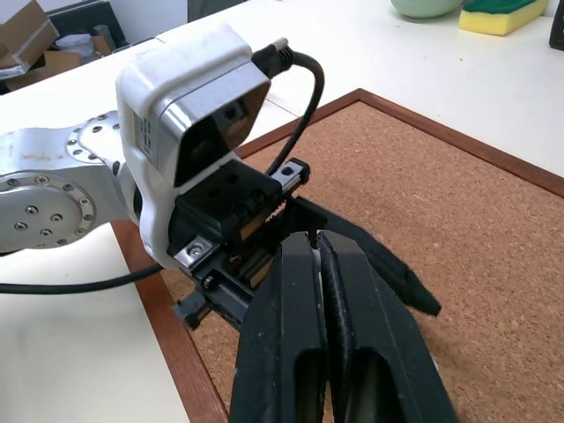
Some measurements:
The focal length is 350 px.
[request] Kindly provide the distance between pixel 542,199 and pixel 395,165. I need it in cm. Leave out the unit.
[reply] 10.3
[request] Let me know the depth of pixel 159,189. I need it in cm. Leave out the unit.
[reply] 13.9
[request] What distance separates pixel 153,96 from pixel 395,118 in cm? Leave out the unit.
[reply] 28.3
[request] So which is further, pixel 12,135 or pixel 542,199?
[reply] pixel 542,199
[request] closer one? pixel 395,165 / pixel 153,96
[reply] pixel 153,96
